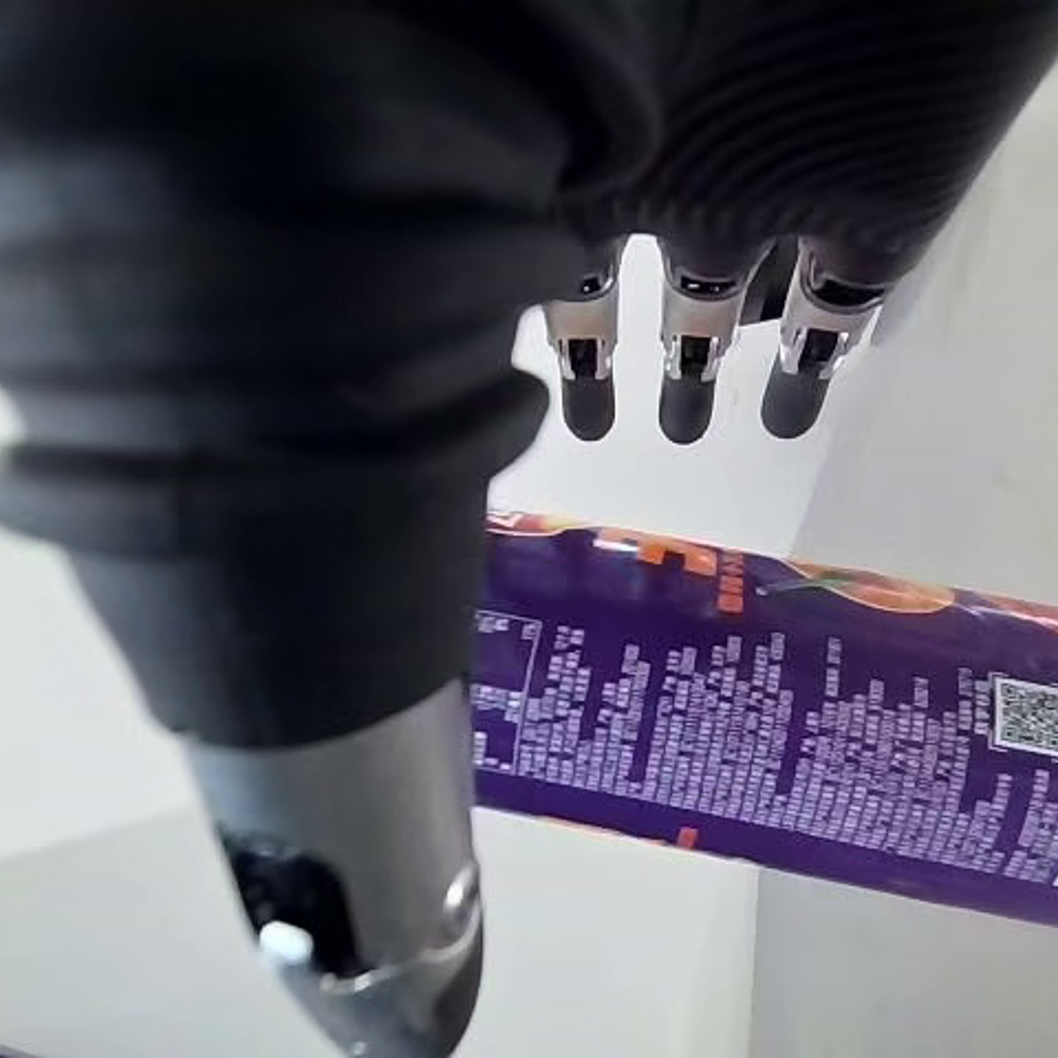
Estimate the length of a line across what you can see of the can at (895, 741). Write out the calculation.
Physical span: about 5.5 cm
Opposite edges: (869, 887), (923, 586)
Apparent span = sqrt((923 - 869)^2 + (887 - 586)^2) = 306 px
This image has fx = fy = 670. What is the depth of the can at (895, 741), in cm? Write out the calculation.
Depth = focal length * physical span / apparent span = 670 * 5.5 / 306 = 12.0 cm
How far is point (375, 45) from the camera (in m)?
0.04
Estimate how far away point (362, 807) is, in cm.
6.6
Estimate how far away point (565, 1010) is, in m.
0.59
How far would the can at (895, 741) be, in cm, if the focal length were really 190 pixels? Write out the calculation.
Depth = focal length * physical span / apparent span = 190 * 5.5 / 306 = 3.4 cm
